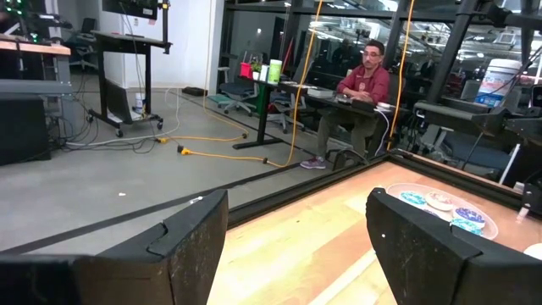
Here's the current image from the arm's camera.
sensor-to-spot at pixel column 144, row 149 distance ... 2.46 meters
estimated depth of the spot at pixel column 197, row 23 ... 3.87 meters
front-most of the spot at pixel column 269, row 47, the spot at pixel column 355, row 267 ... The spot at pixel column 355, row 267
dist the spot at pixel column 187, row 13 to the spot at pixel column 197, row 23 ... 0.18 meters
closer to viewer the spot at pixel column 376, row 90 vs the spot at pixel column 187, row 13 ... The spot at pixel column 376, row 90
